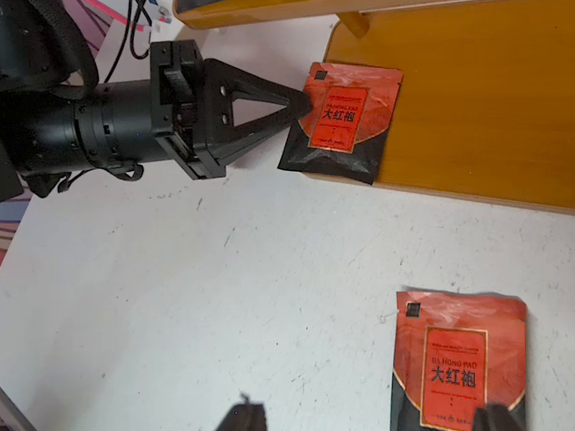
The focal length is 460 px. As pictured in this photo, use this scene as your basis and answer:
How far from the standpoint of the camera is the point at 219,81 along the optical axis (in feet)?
1.13

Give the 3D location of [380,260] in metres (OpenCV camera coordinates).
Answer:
(0.065, 0.028, 0.309)

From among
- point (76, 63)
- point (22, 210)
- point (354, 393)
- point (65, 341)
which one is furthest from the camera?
point (22, 210)

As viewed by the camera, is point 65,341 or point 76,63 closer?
point 76,63

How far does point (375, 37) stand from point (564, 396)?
10.55 inches

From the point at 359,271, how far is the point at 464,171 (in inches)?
3.80

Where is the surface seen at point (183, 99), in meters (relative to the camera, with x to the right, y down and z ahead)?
(-0.073, -0.081, 0.351)

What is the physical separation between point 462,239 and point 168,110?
8.08 inches

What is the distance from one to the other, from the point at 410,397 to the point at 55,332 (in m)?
0.40

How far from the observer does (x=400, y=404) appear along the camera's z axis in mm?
273

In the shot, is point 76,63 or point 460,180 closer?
point 460,180

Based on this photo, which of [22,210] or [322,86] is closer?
[322,86]

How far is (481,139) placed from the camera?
273mm

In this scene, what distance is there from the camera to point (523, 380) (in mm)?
227

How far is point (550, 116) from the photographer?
24.6cm

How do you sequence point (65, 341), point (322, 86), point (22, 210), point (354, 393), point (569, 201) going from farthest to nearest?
point (22, 210) → point (65, 341) → point (322, 86) → point (354, 393) → point (569, 201)

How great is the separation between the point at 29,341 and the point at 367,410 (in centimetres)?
41.5

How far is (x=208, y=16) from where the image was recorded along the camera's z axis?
0.25 m

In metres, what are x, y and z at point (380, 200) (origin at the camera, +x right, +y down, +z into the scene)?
(0.067, -0.010, 0.321)

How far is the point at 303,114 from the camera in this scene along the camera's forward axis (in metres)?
0.36

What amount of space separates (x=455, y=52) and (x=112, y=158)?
0.834 feet

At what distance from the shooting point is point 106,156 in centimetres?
35.3

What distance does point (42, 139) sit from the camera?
1.140 ft
